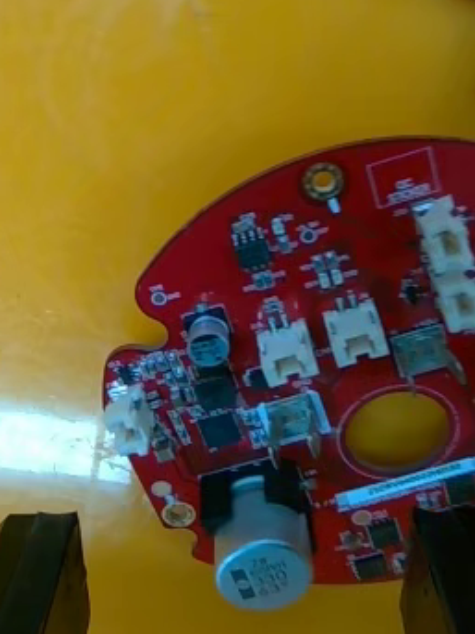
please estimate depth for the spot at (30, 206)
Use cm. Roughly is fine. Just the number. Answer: 12
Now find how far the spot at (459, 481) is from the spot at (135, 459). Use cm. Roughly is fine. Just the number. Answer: 6
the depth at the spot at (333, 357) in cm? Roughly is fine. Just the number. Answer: 12
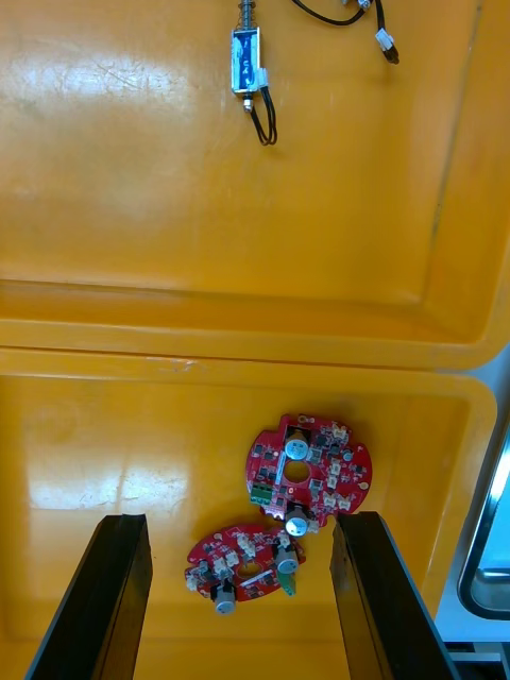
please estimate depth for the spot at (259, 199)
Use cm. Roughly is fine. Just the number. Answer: 25
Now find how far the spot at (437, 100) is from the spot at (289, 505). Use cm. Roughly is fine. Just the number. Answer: 29
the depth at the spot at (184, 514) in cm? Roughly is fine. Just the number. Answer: 32
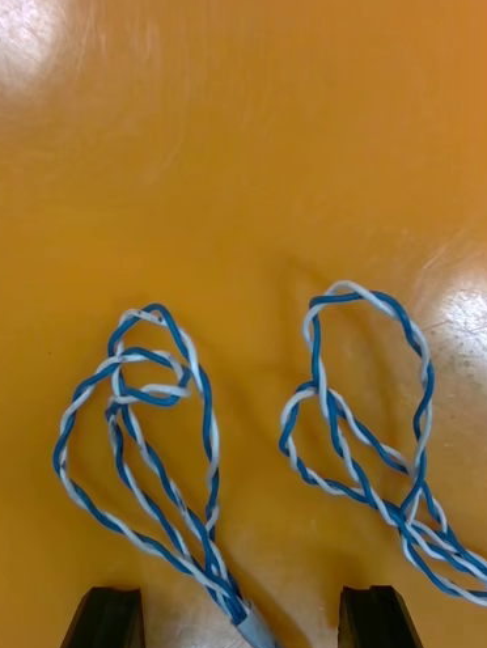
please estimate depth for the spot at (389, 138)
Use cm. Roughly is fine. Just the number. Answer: 9
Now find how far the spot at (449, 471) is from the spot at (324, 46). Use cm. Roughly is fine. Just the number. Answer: 8
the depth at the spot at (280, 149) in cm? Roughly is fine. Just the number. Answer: 9
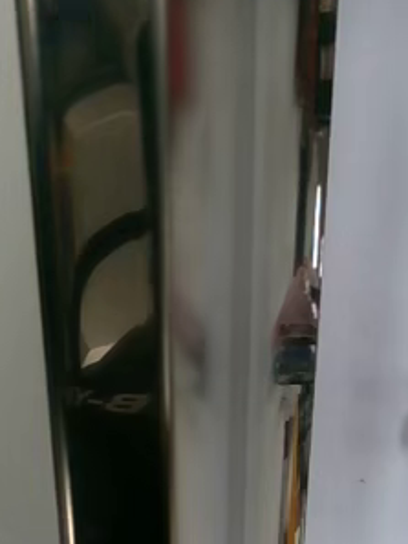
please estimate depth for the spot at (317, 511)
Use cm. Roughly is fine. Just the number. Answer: 10
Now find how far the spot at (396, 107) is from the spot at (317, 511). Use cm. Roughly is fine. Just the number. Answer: 5
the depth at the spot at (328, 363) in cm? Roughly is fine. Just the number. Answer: 9
